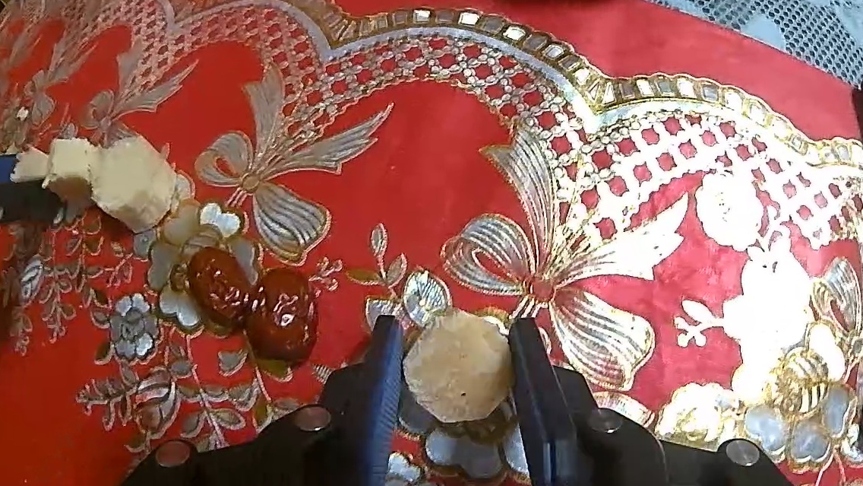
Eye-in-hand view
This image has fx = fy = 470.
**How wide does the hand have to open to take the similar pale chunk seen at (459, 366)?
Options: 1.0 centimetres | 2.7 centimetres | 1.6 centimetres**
2.7 centimetres

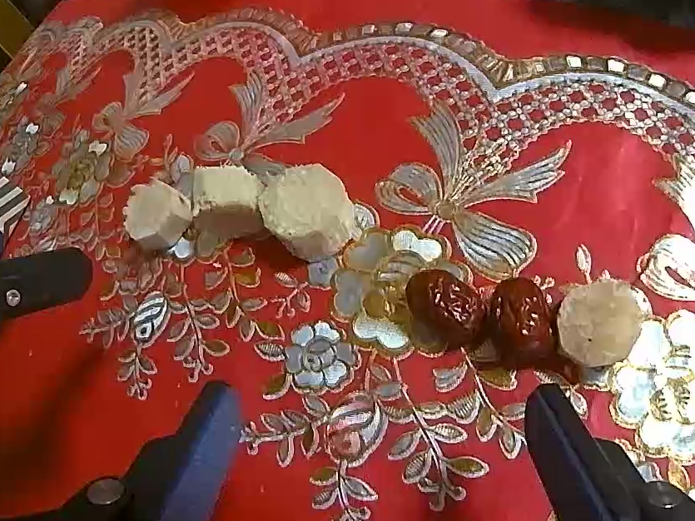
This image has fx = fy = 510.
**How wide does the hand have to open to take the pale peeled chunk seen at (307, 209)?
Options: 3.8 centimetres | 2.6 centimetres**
3.8 centimetres

